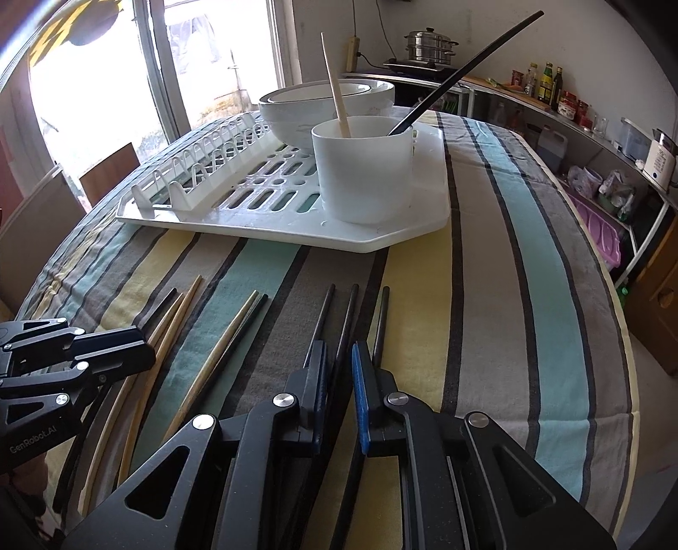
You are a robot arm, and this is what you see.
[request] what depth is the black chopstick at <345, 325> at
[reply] 0.140 metres
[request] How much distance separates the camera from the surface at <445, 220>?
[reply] 0.159 metres
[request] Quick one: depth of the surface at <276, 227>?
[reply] 0.180 metres
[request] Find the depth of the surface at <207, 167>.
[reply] 0.289 metres
